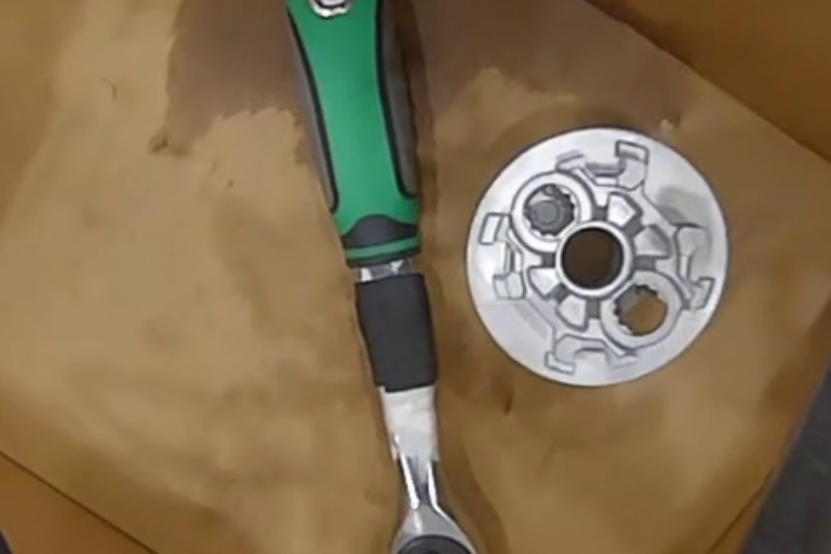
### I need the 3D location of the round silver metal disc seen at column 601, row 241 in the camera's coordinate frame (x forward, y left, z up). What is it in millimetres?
(190, -41, 22)

